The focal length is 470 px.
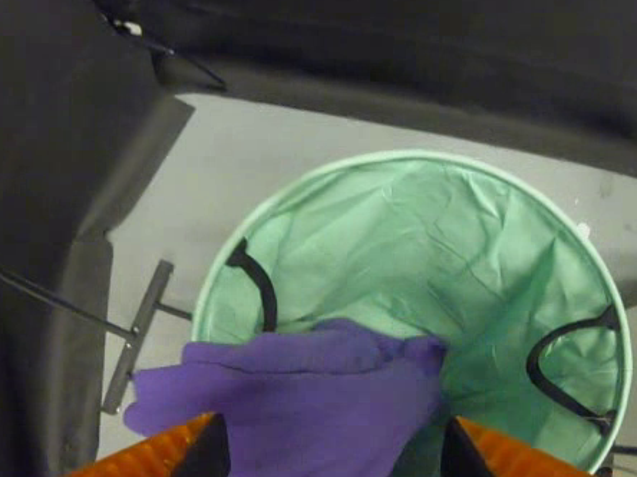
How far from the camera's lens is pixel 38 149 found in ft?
2.091

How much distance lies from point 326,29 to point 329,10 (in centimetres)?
4.8

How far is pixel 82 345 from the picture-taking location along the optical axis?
71.4cm

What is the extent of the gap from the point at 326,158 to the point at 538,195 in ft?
1.868

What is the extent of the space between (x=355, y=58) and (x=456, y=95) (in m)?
0.217

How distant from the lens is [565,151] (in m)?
0.904

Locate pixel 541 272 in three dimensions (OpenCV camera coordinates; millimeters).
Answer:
(221, 39, 416)

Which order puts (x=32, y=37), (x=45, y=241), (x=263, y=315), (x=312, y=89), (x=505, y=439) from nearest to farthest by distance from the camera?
(x=505, y=439) < (x=263, y=315) < (x=32, y=37) < (x=45, y=241) < (x=312, y=89)

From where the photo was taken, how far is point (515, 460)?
114mm

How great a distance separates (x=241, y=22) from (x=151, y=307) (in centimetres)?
60.2

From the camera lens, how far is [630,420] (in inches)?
23.62

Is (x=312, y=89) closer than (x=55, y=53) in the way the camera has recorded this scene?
No

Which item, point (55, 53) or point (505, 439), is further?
point (55, 53)

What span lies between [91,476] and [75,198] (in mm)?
772

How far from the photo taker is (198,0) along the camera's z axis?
2.222ft

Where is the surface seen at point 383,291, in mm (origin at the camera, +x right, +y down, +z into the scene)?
(86, 80, 598)

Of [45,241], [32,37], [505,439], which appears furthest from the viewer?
[45,241]

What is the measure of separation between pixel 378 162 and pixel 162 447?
1.077ft

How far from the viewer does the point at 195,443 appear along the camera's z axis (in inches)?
5.12

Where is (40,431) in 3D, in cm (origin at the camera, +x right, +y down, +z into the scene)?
(-49.2, 38.2, 62.9)

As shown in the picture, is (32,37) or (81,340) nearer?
(32,37)

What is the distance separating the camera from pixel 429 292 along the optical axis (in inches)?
22.51

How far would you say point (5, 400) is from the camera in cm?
57.3
